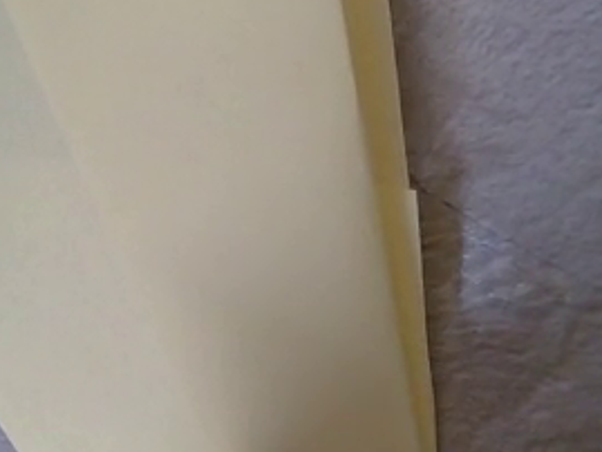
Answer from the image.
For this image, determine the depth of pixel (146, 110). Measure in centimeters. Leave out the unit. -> 9
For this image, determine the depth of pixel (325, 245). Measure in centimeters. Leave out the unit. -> 8
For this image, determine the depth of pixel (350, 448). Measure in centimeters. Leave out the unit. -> 8
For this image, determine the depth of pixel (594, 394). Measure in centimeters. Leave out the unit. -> 7
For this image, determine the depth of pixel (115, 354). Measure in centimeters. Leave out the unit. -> 10
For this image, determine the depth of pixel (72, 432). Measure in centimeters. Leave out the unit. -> 11
